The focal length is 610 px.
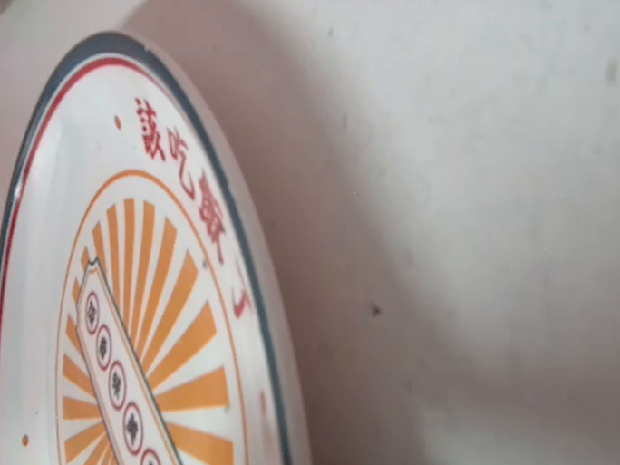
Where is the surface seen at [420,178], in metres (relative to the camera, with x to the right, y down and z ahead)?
(0.014, -0.007, 0.086)

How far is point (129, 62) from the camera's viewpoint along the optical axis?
124mm

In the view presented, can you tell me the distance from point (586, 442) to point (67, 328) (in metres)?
0.161

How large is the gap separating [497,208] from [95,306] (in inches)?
5.02

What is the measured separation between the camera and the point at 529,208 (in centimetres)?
7.5

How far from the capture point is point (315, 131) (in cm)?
10.3

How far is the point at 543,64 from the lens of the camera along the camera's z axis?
73mm

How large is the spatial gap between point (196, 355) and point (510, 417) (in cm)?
6.5

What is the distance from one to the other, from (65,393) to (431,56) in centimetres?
15.9

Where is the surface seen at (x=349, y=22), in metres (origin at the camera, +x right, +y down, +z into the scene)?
(0.006, -0.031, 0.097)

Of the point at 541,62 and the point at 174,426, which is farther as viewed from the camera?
the point at 174,426

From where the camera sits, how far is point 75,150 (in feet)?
0.561

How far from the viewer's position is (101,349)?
16.5 centimetres

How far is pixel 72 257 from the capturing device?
184 mm

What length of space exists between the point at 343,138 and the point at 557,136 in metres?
0.035

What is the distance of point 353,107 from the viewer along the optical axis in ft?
0.315

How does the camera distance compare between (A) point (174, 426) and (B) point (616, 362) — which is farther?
(A) point (174, 426)

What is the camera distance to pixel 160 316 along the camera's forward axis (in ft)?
0.449

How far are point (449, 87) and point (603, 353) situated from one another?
0.113ft

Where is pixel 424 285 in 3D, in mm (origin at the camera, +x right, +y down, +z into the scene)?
(15, 7, 87)
